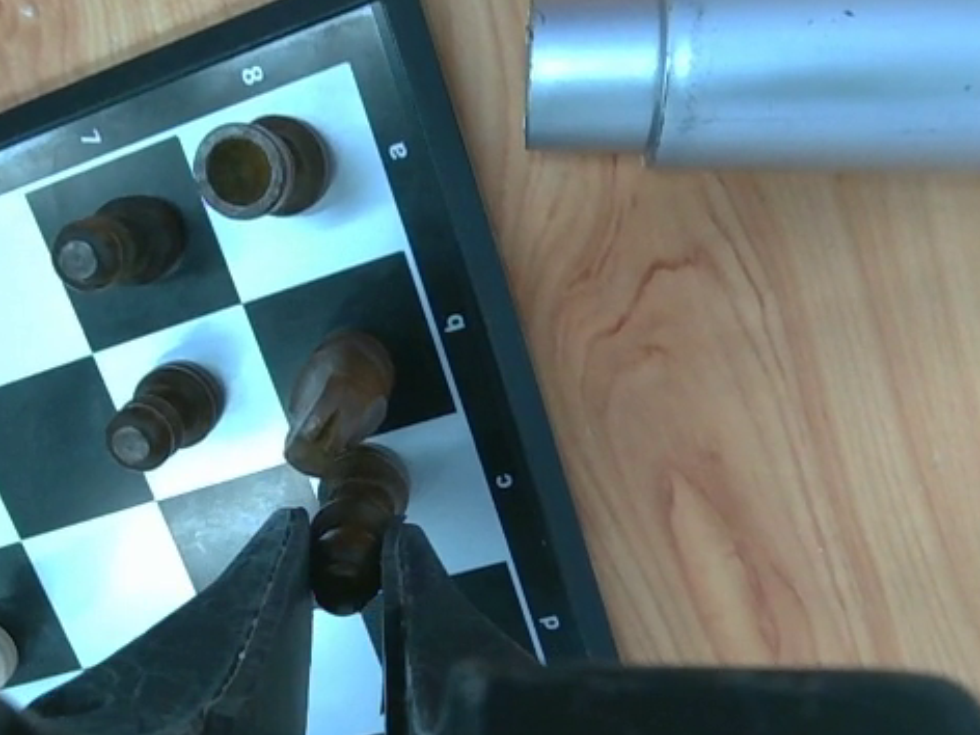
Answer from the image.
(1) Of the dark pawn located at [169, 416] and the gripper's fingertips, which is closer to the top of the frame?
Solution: The dark pawn located at [169, 416]
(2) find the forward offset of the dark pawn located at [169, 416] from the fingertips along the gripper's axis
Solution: 1.7cm
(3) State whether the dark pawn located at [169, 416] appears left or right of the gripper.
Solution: Left
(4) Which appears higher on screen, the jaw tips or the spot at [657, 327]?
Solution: The spot at [657, 327]
